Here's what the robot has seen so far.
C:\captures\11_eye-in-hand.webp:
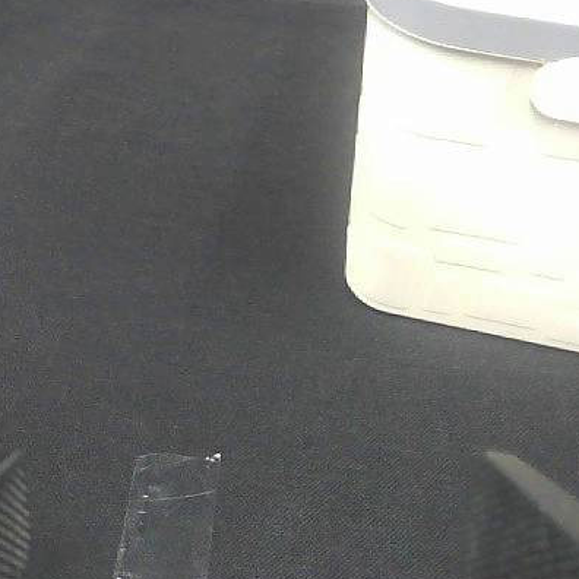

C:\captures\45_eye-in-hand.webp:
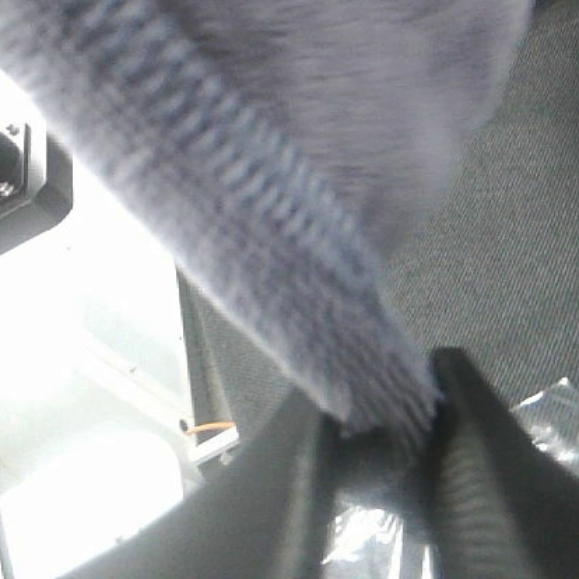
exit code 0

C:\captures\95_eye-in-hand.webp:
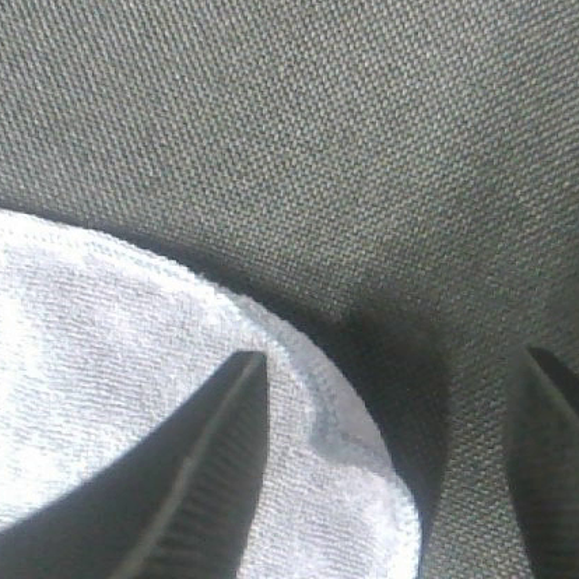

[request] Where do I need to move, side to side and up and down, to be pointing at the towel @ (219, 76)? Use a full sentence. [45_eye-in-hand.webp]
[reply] Depth aside, aligning with the towel @ (219, 76) needs a move of 23 millimeters left and 56 millimeters up.
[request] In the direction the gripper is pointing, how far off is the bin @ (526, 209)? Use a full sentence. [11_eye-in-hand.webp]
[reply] For the fingertips to be even with the bin @ (526, 209), the arm must advance 249 millimeters.
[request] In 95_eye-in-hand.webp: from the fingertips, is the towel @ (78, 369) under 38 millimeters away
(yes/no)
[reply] no
